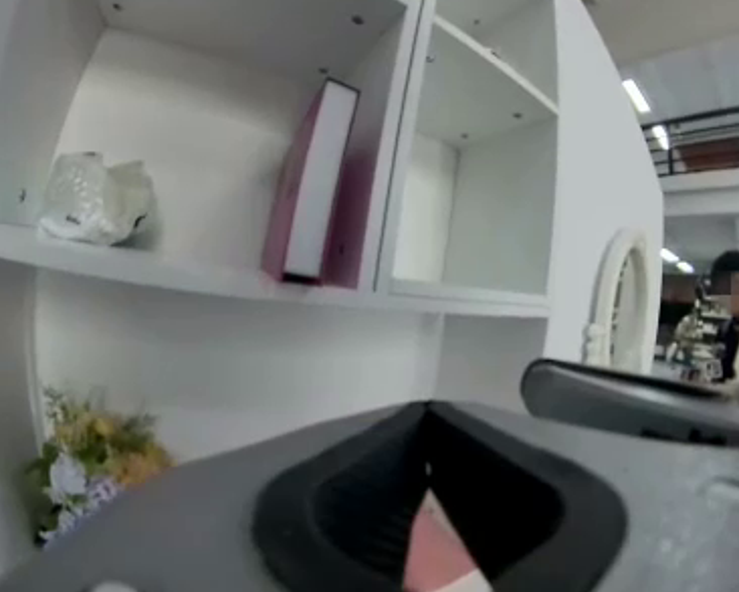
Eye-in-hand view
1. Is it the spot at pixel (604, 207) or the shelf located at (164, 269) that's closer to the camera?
The shelf located at (164, 269).
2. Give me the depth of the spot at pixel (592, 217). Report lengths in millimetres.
893 millimetres or so.
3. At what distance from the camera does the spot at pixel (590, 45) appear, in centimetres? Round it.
About 83 centimetres.
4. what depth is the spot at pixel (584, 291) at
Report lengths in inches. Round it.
Its depth is about 36 inches.
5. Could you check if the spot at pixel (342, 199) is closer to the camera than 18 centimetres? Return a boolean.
false
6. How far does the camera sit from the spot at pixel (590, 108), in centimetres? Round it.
It's about 84 centimetres away.
